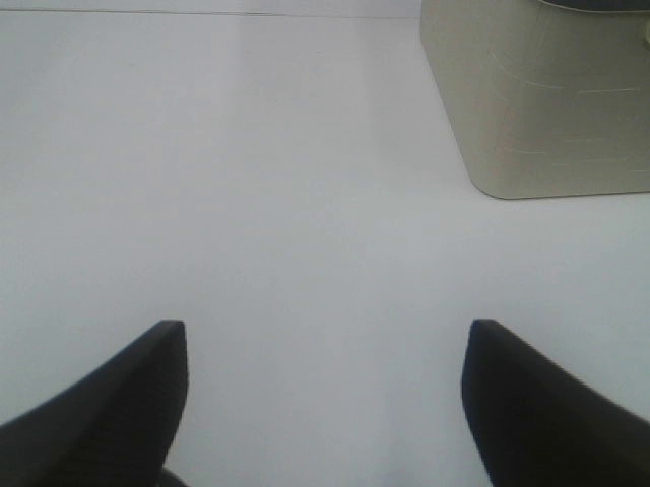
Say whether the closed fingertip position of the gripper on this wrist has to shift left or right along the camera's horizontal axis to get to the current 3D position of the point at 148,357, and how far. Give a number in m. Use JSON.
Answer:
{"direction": "left", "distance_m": 0.033}

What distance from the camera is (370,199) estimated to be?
462 millimetres

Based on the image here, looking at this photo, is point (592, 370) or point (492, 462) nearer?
point (492, 462)

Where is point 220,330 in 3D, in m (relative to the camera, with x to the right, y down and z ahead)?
(-0.076, 0.076, 0.371)

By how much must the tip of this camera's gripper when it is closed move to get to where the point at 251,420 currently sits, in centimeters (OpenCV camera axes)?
(-4.8, 9.4, 20.9)

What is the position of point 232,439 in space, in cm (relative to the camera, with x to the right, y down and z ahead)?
(-5.9, 13.5, 32.2)

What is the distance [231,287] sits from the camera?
0.396 metres

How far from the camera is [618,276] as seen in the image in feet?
1.342

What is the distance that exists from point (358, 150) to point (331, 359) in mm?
227

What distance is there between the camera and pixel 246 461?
314mm

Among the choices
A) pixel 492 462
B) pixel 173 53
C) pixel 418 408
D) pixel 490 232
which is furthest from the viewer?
pixel 173 53

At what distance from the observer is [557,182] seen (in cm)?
45.2

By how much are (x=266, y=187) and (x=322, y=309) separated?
142 millimetres

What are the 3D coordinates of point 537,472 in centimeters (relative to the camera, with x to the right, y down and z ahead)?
(3.6, 4.1, 8.6)

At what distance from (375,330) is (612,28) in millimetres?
257

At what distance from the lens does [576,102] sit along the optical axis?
0.381 metres

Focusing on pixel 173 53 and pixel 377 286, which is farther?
pixel 173 53

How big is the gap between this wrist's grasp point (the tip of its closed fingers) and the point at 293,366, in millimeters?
243

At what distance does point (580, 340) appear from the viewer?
37.0 centimetres

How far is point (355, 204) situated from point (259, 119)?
0.515 feet

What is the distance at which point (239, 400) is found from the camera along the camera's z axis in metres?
0.338

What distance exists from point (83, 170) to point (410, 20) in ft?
1.449

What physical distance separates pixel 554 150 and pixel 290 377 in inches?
10.92

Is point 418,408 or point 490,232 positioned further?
point 490,232

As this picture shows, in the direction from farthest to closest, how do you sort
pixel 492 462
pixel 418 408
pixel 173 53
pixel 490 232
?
pixel 173 53 → pixel 490 232 → pixel 418 408 → pixel 492 462

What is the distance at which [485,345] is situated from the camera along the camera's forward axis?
107 mm

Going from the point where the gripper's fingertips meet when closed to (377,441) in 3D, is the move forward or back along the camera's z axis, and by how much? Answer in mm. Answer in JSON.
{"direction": "forward", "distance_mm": 199}
